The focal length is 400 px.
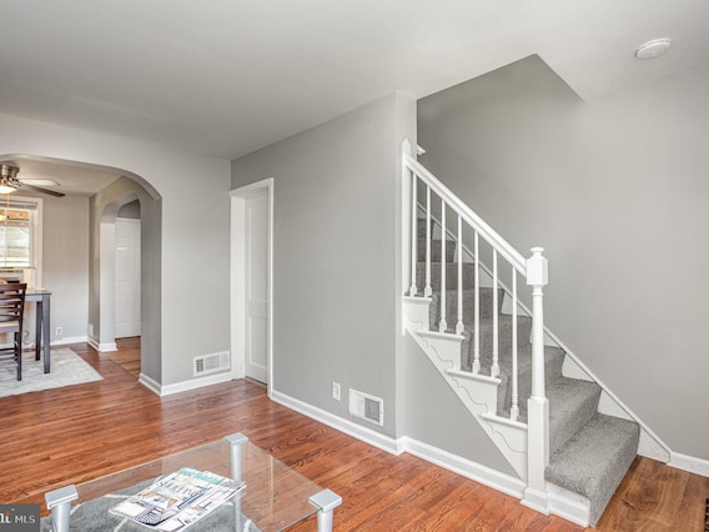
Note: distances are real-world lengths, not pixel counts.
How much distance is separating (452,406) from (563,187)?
1.75m

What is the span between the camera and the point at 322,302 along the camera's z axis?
3218mm

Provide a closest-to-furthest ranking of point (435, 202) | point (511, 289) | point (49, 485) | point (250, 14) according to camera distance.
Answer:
point (250, 14)
point (49, 485)
point (511, 289)
point (435, 202)

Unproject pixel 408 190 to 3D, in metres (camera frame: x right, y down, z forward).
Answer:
(0.37, -0.52, 2.74)

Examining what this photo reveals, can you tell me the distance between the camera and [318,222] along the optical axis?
10.7 ft

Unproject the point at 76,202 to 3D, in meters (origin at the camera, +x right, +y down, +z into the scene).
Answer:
(-4.44, -1.01, 6.36)

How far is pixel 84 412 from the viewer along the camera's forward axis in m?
3.41

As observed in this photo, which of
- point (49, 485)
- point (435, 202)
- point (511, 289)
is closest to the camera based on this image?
point (49, 485)

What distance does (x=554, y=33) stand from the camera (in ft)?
6.51

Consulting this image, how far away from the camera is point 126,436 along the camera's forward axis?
9.64ft

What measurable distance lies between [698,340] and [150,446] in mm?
3570

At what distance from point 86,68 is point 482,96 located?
2910 millimetres

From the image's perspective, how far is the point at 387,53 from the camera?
2212 millimetres

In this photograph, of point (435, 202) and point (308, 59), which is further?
point (435, 202)

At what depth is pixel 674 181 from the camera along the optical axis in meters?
2.42

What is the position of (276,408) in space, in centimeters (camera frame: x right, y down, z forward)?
(-68, 125, 349)

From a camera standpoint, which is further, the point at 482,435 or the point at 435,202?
the point at 435,202

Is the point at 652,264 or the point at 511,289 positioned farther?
the point at 511,289

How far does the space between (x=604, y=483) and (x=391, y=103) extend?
8.28 ft

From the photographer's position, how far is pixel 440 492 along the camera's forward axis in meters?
2.20

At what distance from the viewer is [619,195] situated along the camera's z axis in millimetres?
2631

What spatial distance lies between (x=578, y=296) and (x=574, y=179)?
833 mm

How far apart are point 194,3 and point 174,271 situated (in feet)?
8.87
